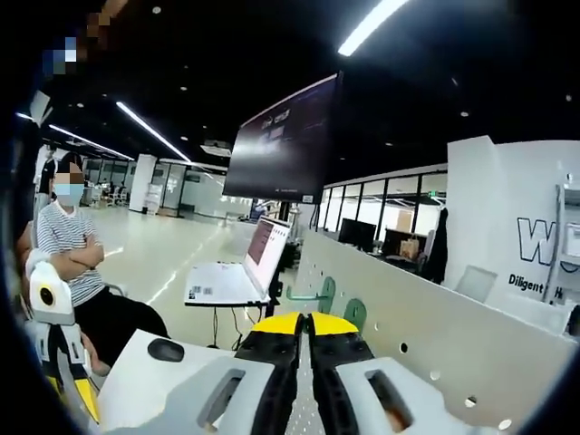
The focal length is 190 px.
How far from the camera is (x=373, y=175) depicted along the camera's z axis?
4302 mm

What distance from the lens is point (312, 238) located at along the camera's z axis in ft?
0.82

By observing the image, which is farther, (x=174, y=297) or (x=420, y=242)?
(x=420, y=242)

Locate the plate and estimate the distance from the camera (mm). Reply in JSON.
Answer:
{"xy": [426, 353], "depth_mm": 60}

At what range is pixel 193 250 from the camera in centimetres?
336.0

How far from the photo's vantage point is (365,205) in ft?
14.66

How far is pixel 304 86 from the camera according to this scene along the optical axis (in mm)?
474

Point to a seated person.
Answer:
[72, 254]

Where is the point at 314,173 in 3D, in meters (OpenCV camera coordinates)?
(0.027, -0.104, 0.392)

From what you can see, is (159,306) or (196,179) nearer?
(159,306)

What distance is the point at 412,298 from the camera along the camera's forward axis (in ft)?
0.26

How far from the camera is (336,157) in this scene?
4.00m

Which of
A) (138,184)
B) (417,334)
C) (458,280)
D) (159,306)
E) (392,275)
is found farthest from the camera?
(138,184)

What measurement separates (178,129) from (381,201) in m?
4.99

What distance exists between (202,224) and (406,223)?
515.7 centimetres

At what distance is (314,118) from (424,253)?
246.9 centimetres

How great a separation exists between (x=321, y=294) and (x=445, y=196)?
12.072 feet

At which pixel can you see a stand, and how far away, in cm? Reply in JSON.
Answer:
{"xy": [275, 288], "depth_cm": 60.2}

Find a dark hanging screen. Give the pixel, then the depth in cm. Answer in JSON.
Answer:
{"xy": [285, 140], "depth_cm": 48.9}

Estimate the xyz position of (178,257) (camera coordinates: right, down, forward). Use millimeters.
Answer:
(-2132, 606, 2823)

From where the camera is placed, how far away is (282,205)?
2.263 ft
